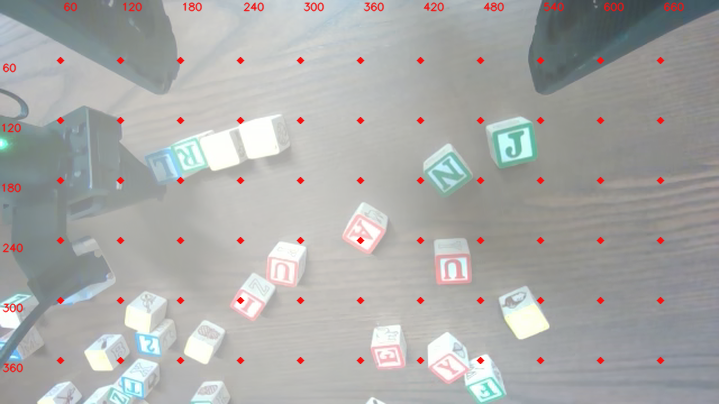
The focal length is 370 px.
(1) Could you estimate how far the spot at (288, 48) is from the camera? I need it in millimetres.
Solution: About 303 mm from the camera.
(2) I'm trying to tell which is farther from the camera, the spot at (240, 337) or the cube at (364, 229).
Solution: The farther one is the spot at (240, 337).
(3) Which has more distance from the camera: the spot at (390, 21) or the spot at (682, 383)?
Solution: The farther one is the spot at (682, 383).
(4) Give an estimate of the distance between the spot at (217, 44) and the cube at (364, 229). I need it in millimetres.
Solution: It's about 203 mm.
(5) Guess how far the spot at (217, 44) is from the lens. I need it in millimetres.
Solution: Estimated at 311 mm.
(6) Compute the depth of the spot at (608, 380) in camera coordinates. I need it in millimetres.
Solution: Estimated at 366 mm.
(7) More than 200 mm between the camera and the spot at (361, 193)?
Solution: yes
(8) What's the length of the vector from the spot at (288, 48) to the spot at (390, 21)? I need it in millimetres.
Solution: Approximately 87 mm.
